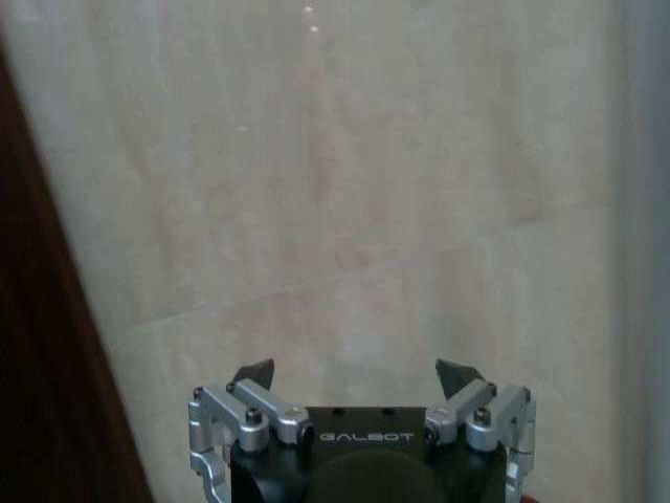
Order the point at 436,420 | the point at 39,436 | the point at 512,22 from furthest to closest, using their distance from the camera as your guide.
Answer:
the point at 39,436, the point at 512,22, the point at 436,420

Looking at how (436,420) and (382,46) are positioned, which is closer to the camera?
(436,420)

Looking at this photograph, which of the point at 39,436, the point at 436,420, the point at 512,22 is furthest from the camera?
the point at 39,436

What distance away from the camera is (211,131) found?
29.7cm

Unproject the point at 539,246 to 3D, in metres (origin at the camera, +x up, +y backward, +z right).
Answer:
(0.006, -0.296, 0.177)

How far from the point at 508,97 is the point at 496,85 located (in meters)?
0.01

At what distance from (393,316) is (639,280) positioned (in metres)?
0.19

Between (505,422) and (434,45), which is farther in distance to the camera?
(434,45)

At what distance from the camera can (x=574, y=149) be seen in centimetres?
28.0

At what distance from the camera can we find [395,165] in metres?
0.29

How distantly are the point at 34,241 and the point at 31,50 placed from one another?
0.12 m

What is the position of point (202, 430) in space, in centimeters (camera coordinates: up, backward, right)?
(-5.7, -14.7, -5.9)

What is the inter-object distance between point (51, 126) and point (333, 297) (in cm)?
28.0

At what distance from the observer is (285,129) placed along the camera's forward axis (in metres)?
0.29

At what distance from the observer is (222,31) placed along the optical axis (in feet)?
0.92

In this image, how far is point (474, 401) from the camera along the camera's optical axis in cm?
14.6

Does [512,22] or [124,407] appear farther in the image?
[124,407]

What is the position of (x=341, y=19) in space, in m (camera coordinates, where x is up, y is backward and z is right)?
(0.143, -0.273, 0.003)

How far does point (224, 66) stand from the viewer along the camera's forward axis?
28.6cm

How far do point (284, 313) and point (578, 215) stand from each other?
269 mm

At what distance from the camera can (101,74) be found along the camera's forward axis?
293 mm

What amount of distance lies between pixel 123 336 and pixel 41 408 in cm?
10.3

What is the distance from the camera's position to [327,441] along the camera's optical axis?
0.13m
